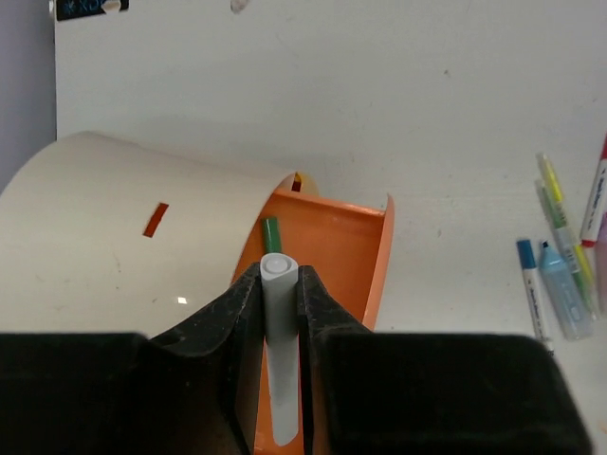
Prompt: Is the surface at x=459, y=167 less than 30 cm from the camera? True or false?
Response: False

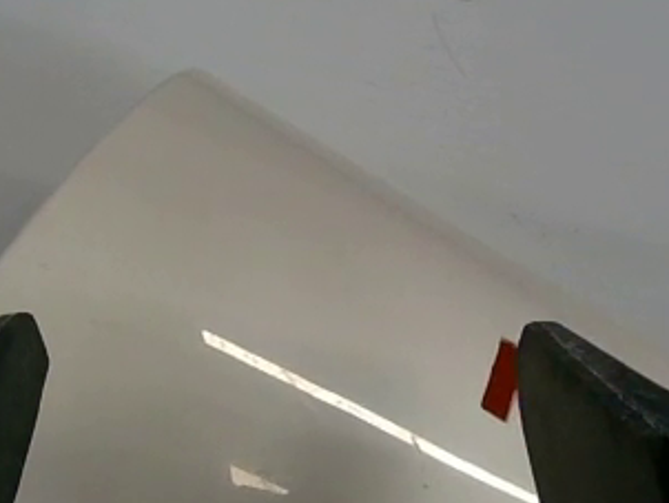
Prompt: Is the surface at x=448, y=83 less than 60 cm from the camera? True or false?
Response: True

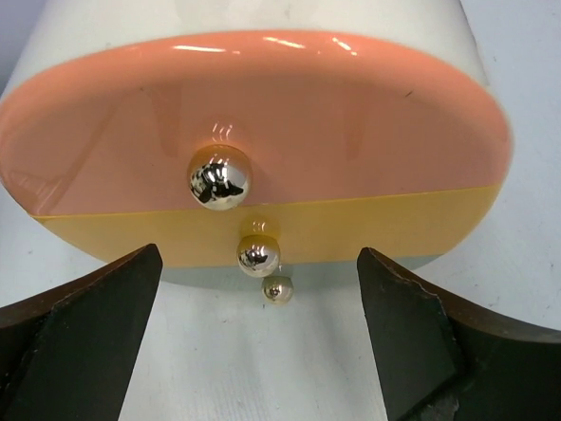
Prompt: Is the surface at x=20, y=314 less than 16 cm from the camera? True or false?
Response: True

